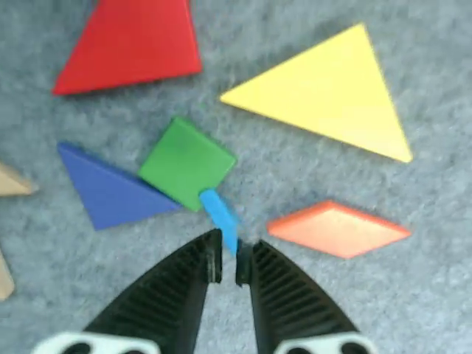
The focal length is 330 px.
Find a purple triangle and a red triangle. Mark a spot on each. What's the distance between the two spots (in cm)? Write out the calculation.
Purple triangle: pixel (116, 198), depth ≈ 16.5 cm
Red triangle: pixel (135, 40), depth ≈ 14.2 cm
Offset in the image plane ≈ 7.1 cm
Depth offset = 16.5 − 14.2 = 2.3 cm
Straight-line distance = √(offset in the image plane² + depth offset²) = √(7.1² + 2.3²) = 7.5 cm
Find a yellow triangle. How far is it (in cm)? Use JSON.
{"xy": [328, 91], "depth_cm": 15.0}
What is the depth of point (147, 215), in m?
0.168
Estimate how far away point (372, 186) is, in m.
0.174
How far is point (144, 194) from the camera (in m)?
0.164
